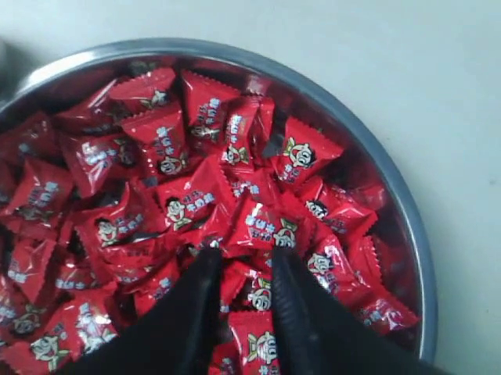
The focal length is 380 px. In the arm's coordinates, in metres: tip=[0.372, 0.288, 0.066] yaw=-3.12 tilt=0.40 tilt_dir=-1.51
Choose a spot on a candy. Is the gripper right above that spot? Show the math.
Candy: at (308, 151)
Spot straight below the gripper: (247, 247)
Gap right in the picture ≈ 0.028 m
Gap up in the picture ≈ 0.043 m
Picture right, in the arm's axes = (cos(yaw), sin(yaw)) = (cos(-3.12), sin(-3.12)) = (-1.000, -0.022)
Picture up, in the arm's axes = (-sin(yaw), cos(yaw)) = (0.022, -1.000)
Move = gap right × picture right + gap up × picture up = 0.028 × (-1.000, -0.022) + 0.043 × (0.022, -1.000) = (-0.027, -0.044) m
New position = tip + move = (0.372, 0.288) + (-0.027, -0.044) = (0.345, 0.244) m
Distance to move = √((-0.027)² + (-0.044)²) = 0.052 m
Lined up (within 0.02 m)? 0.052 ≥ 0.02, so no
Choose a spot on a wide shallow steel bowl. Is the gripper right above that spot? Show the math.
Wide shallow steel bowl: at (65, 81)
Spot straight below the gripper: (247, 247)
Gap right in the picture ≈ -0.083 m
Gap up in the picture ≈ 0.072 m
Picture right, in the arm's axes = (cos(yaw), sin(yaw)) = (cos(-3.12), sin(-3.12)) = (-1.000, -0.022)
Picture up, in the arm's axes = (-sin(yaw), cos(yaw)) = (0.022, -1.000)
Move = gap right × picture right + gap up × picture up = -0.083 × (-1.000, -0.022) + 0.072 × (0.022, -1.000) = (0.085, -0.070) m
New position = tip + move = (0.372, 0.288) + (0.085, -0.070) = (0.457, 0.218) m
Distance to move = √(0.085² + (-0.070)²) = 0.110 m
Lined up (within 0.02 m)? 0.110 ≥ 0.02, so no
